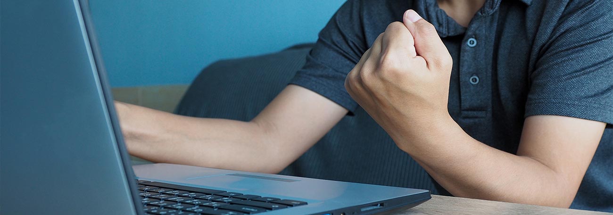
The estimated distance from the surface at <130, 115> to the shirt placket near <476, 69> is 17.9 inches.
In this image, the depth of the shirt placket is roughly 45.8 inches.
The surface at <455, 7> is at a depth of 47.1 inches.
In this image, the depth of the surface at <2, 137> is roughly 23.5 inches.
The camera is separated from the surface at <507, 48> by 45.1 inches.
The surface at <130, 115> lies at roughly 42.7 inches from the camera.
